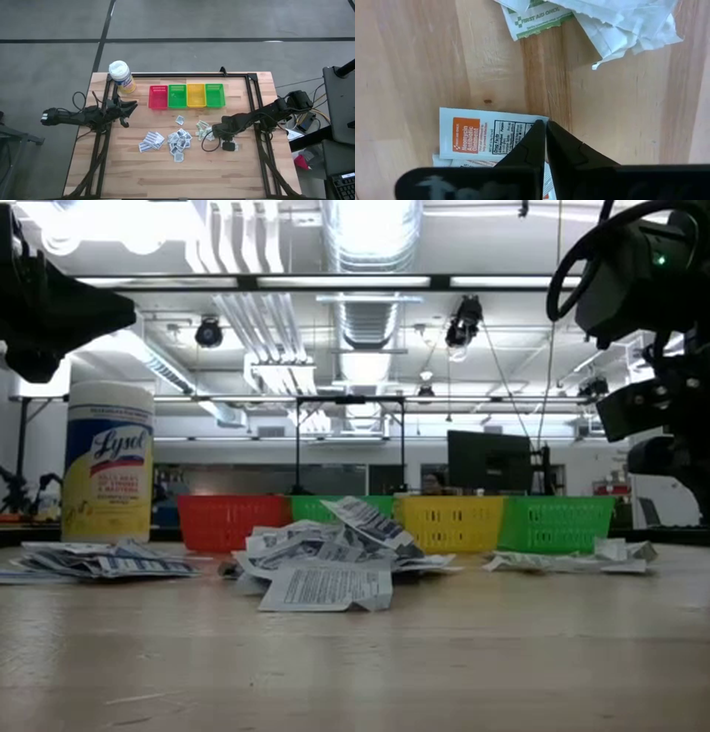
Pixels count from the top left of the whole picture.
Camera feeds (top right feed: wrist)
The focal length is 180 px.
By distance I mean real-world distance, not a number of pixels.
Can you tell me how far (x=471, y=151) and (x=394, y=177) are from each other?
6.0 centimetres

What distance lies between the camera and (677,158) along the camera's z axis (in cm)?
11.3

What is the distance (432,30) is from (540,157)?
0.282 ft

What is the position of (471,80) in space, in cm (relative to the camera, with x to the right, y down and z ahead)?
(-3.4, -1.1, 10.3)

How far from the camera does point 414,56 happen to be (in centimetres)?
10.0

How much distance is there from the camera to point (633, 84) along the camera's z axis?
0.100m

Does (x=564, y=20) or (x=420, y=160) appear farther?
(x=420, y=160)

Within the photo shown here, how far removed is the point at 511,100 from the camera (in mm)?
105

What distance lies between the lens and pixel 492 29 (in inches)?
3.72

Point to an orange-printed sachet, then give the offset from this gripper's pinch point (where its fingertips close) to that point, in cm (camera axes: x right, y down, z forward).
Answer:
[488,136], offset (-3.7, 0.4, 0.1)

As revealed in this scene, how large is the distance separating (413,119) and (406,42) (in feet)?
0.149

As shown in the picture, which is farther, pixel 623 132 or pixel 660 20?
pixel 623 132

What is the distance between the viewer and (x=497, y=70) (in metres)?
0.101

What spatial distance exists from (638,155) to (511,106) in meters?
0.085

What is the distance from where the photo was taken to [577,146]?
0.075m

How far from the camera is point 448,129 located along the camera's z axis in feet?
0.360

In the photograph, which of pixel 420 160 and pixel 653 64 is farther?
pixel 420 160

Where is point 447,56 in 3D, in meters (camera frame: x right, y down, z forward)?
(-0.047, -0.023, 0.099)
